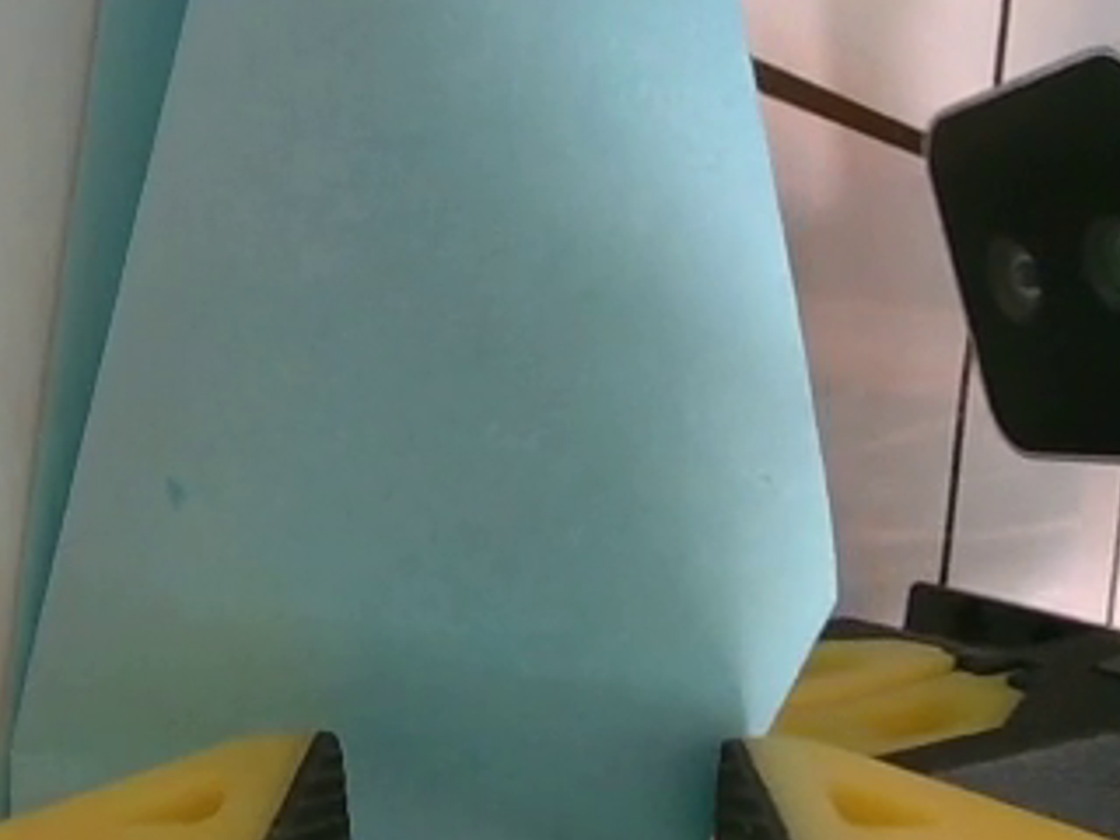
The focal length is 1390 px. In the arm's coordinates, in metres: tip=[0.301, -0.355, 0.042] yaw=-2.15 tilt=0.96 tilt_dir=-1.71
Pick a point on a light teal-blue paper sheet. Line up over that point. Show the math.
Light teal-blue paper sheet: at (453, 463)
Going straight down, the gripper lands at: (450, 770)
Gap right in the picture ≈ 0.003 m
Gap up in the picture ≈ 0.021 m
Picture right, in the arm's axes = (cos(yaw), sin(yaw)) = (cos(-2.15), sin(-2.15)) = (-0.547, -0.837)
Picture up, in the arm's axes = (-sin(yaw), cos(yaw)) = (0.837, -0.547)
Move = gap right × picture right + gap up × picture up = 0.003 × (-0.547, -0.837) + 0.021 × (0.837, -0.547) = (0.016, -0.014) m
New position = tip + move = (0.301, -0.355) + (0.016, -0.014) = (0.317, -0.369) m
Distance to move = √(0.016² + (-0.014)²) = 0.021 m
Lined up to begin with (within 0.02 m)? 0.021 ≥ 0.02, so no
